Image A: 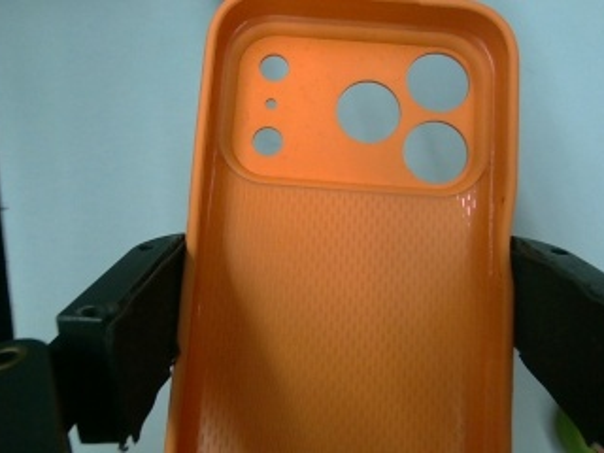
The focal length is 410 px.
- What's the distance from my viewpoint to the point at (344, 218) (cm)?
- 9.0 cm.
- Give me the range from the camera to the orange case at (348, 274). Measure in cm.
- It's about 8.9 cm away.
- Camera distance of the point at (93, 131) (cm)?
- It's roughly 19.9 cm from the lens.
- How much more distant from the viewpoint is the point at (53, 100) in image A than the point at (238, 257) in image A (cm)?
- The point at (53, 100) in image A sits 11.4 cm further back.
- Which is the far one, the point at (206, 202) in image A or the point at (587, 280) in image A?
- The point at (206, 202) in image A sits farther back.
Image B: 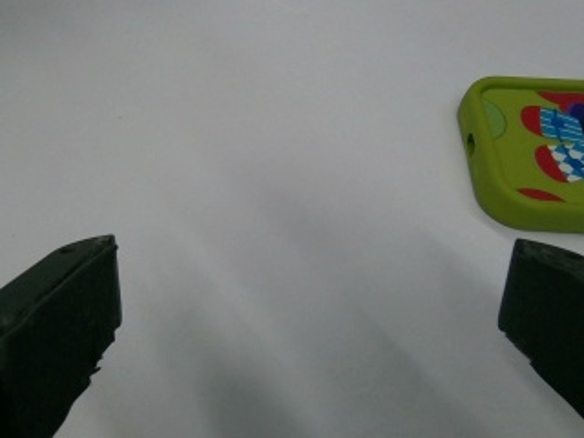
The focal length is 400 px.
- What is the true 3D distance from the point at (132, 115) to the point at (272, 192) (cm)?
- They're about 8.3 cm apart.
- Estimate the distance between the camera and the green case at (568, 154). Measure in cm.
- I'd estimate 15.8 cm.
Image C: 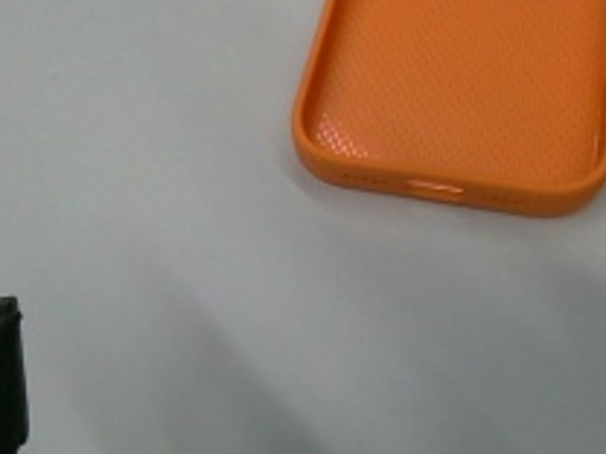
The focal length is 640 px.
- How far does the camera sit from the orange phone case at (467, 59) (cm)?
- Around 17.5 cm.
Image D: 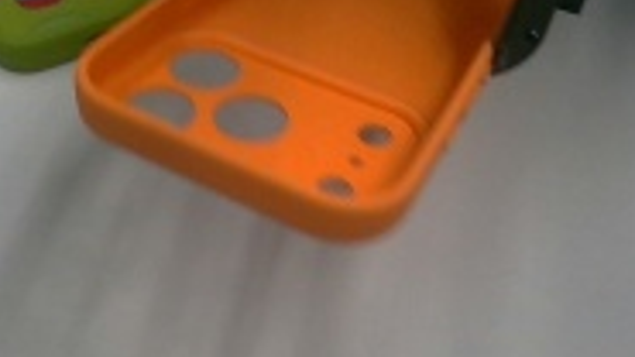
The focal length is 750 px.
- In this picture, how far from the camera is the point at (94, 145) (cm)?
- The point at (94, 145) sits about 25.4 cm away.
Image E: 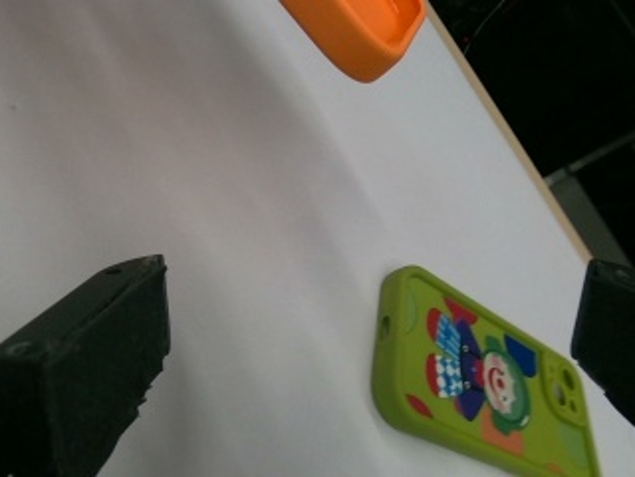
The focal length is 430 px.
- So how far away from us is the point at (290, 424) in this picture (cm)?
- I'd estimate 14.8 cm.
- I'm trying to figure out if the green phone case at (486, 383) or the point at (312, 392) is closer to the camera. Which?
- Looks like the point at (312, 392).
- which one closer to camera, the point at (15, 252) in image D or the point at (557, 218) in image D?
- The nearer one is the point at (15, 252) in image D.
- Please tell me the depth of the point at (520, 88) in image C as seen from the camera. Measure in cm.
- I'd say 16.8 cm.
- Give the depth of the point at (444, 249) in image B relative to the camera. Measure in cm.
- That's 14.5 cm.
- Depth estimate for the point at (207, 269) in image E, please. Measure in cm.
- Close to 15.5 cm.
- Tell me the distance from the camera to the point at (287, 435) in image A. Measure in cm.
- About 8.4 cm from the camera.
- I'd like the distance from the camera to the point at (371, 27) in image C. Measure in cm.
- Roughly 18.4 cm from the viewpoint.
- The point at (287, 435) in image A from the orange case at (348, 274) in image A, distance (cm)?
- Best guess: 3.5 cm.
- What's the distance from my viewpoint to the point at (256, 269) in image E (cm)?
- Approximately 16.8 cm.
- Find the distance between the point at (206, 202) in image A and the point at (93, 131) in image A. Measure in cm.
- About 14.1 cm, straight-line.
